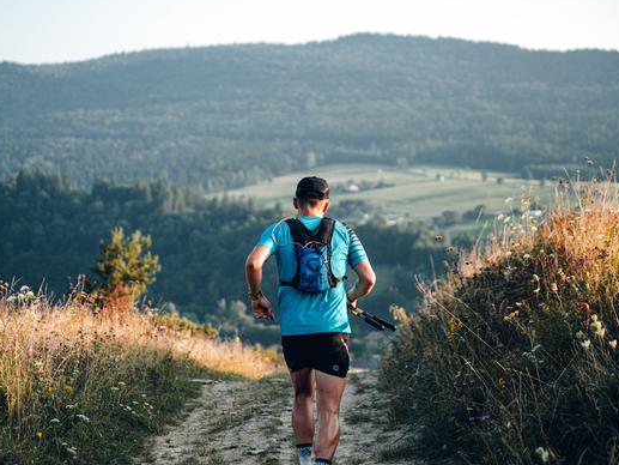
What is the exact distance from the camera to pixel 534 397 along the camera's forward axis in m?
5.64

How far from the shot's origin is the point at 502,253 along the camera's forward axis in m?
8.58

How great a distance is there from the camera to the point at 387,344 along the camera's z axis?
37.1ft

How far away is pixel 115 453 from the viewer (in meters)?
6.96

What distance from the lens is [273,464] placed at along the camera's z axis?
22.3 feet

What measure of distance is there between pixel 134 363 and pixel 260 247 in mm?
4363

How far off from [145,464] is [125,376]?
1.82 meters

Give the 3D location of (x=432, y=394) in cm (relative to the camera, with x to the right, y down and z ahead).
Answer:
(121, 160, 733)

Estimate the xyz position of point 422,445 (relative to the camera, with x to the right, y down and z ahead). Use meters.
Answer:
(1.01, 1.92, 6.72)

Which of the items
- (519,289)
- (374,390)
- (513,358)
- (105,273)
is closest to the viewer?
(513,358)

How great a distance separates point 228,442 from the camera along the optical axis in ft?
25.3

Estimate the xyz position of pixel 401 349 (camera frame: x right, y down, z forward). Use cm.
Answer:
(119, 152, 967)

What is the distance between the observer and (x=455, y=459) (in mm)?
6126

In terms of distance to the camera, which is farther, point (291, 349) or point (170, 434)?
point (170, 434)

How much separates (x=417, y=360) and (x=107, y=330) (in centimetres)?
409

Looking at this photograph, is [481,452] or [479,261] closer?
[481,452]

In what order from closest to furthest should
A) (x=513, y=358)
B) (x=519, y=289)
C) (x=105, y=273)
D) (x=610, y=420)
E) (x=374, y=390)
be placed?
(x=610, y=420)
(x=513, y=358)
(x=519, y=289)
(x=374, y=390)
(x=105, y=273)

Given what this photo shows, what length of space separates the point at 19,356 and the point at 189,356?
5572mm

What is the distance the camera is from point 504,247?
864 centimetres

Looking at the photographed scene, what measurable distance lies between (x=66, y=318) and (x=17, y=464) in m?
3.26

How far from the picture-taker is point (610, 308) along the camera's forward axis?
6427 mm

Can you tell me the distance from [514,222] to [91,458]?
18.4ft

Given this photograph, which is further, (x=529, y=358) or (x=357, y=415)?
(x=357, y=415)
